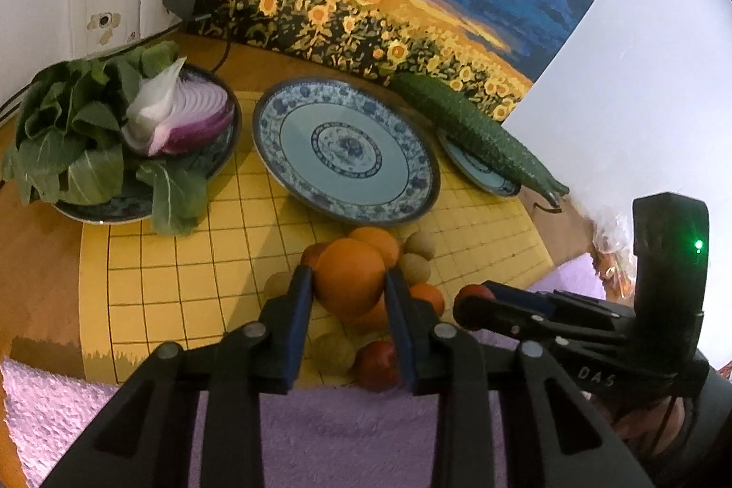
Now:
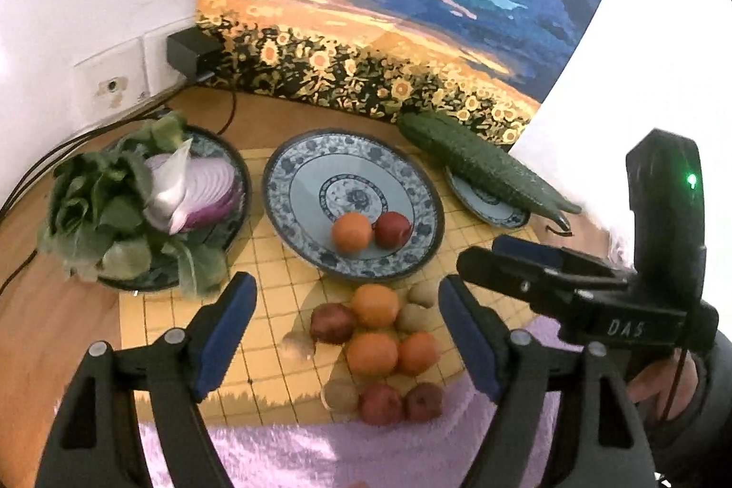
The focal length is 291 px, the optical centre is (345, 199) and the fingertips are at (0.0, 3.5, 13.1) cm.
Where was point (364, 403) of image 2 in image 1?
[361, 364]
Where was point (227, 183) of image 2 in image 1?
[219, 103]
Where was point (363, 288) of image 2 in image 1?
[358, 231]
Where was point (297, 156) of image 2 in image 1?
[290, 99]
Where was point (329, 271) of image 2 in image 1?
[322, 211]
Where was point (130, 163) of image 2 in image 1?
[117, 65]
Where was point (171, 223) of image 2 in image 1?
[151, 141]
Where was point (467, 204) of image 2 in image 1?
[461, 167]
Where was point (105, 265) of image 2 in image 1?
[70, 181]
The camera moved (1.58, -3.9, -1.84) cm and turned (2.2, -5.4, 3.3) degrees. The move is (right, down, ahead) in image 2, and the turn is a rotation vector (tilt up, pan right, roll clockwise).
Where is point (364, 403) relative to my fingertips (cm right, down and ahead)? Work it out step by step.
Same point in image 1: (361, 364)
Lens distortion: noticeable, but triangulation still works here
Without the rotation = (361, 364) rotated by (-2.2, 5.4, -3.3) degrees = (400, 379)
Disparity in x = 400 - 364 = 36 px
Pixels from centre = 400 - 345 = 55 px
Depth = (focal length * move right - pixels from centre * move ahead) / disparity = (291 * 1.58 - 55 * (-1.84)) / 36 = (459.78 - (-101.2)) / 36 = 560.98 / 36 = 15.6 cm
Right of the camera ~ 1.3 cm
Down from the camera ~ 13.3 cm
Offset = (right, down, depth) - fingertips = (1.3, 13.3, 15.6) - (0.0, 3.5, 13.1) = (1.3, 9.8, 2.5) cm
Would the fingertips close on that exact spot? no
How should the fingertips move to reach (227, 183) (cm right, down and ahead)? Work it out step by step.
Same point in image 1: (219, 103)
Lens distortion: too large to triangulate
Estimated depth ~ 19.7 cm
Right of the camera ~ -8.4 cm
Down from the camera ~ -1.2 cm
Offset = (right, down, depth) - fingertips = (-8.4, -1.2, 19.7) - (0.0, 3.5, 13.1) = (-8.4, -4.7, 6.6) cm
Would the fingertips close on that exact spot? no
